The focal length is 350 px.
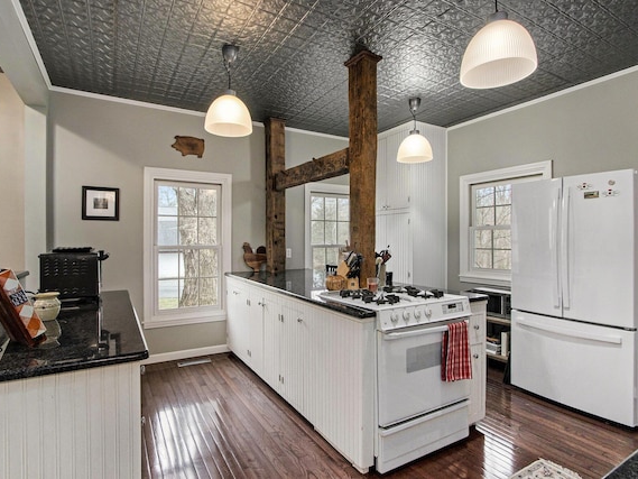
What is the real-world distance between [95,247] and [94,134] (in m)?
1.13

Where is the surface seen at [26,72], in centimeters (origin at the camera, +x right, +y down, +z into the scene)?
(-215, -123, 251)

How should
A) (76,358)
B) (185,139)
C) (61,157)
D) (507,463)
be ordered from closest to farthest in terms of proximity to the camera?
(76,358), (507,463), (61,157), (185,139)

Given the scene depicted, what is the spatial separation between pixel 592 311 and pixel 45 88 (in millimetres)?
4870

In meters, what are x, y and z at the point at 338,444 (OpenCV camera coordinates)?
(0.12, 1.28, 2.20)

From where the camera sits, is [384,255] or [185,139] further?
[185,139]

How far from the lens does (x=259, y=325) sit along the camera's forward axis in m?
3.24

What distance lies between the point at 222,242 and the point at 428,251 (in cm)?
250

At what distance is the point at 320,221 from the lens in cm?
482

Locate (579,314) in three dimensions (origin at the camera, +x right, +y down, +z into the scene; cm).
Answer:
(201, 58, 281)

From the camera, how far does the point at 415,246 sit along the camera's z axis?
14.0ft

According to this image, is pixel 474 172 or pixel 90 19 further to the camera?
pixel 474 172

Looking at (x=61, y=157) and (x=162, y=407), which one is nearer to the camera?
(x=162, y=407)

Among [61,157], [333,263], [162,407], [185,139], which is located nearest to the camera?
[162,407]

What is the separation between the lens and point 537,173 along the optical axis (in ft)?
12.2

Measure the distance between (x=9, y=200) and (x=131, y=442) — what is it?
3.01m

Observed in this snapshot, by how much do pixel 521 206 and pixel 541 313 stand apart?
3.03 feet

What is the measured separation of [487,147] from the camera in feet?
13.6

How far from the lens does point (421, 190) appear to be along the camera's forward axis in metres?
4.35

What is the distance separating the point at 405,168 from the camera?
437 centimetres

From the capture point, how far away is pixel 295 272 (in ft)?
13.8

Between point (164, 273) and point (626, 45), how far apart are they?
4.52 metres

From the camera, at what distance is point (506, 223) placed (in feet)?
13.3
